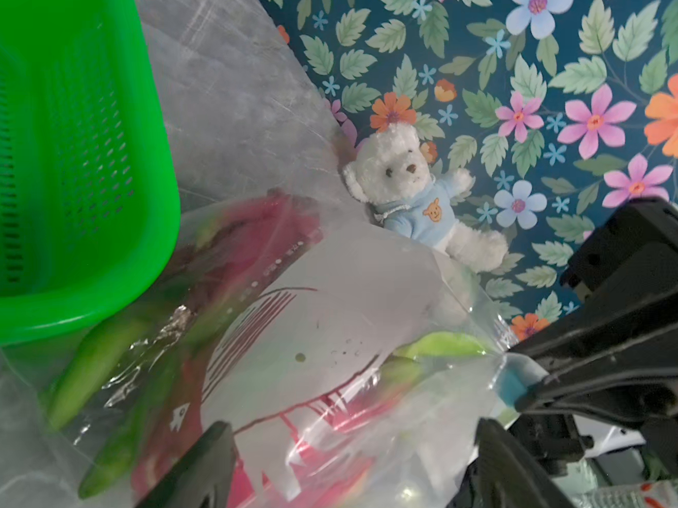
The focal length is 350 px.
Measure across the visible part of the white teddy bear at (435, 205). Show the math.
Physical size ≈ 31.6 cm
Edges: (361, 146), (502, 260)
Apparent size = √((502 − 361)² + (260 − 146)²) = 181 px
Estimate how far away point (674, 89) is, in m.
0.507
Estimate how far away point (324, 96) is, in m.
0.690
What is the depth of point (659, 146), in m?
0.542
